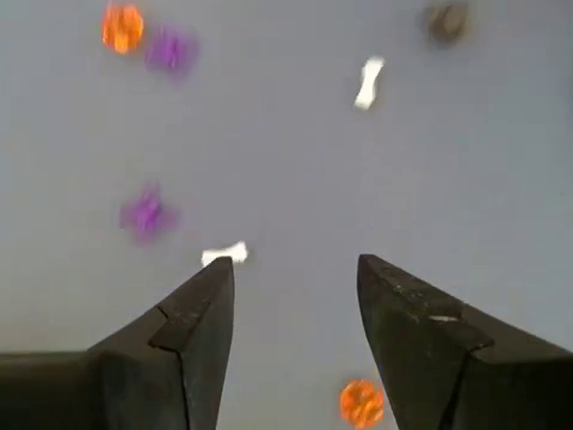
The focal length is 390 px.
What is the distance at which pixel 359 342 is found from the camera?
0.720 feet

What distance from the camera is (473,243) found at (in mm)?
224

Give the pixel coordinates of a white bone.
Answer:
[225,253]

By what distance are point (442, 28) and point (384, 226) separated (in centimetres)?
11.4

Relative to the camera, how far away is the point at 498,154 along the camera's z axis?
0.743ft

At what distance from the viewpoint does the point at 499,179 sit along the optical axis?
8.91 inches

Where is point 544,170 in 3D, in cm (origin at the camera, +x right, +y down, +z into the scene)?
(14.5, -2.5, 22.8)

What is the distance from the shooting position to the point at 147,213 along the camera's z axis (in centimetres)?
21.5

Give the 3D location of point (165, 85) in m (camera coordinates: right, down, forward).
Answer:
(-0.070, -0.075, 0.219)

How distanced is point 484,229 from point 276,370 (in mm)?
141

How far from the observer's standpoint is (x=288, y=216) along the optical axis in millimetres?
220

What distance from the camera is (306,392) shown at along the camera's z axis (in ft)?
0.71

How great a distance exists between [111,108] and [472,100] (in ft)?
0.68

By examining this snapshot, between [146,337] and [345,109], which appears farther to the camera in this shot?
[345,109]

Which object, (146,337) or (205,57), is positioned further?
(205,57)

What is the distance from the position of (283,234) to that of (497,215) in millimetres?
121

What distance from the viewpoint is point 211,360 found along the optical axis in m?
0.08
